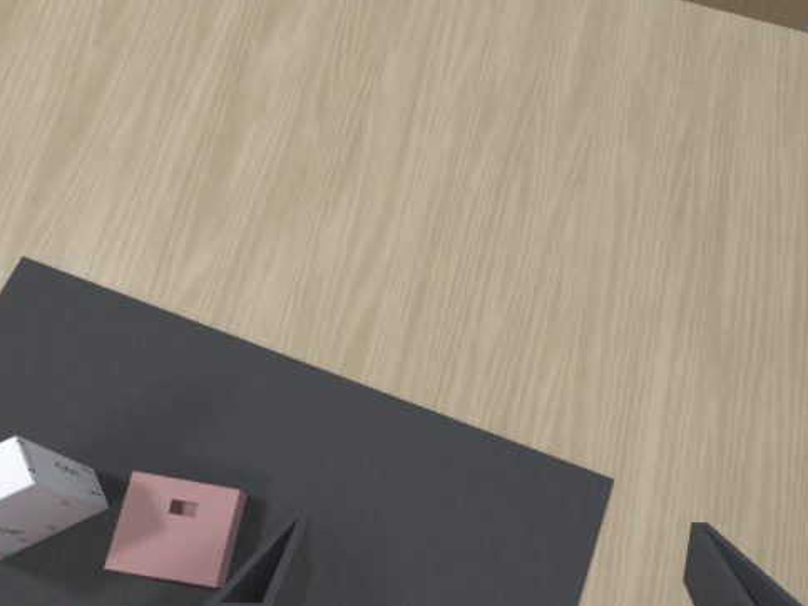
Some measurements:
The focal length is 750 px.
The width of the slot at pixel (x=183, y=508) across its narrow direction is 0.3 inches.
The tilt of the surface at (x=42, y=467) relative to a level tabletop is 90 degrees.
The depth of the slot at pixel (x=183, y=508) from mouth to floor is 0.4 inches.
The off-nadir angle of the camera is 22 degrees.
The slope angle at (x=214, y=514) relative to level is 0 degrees.
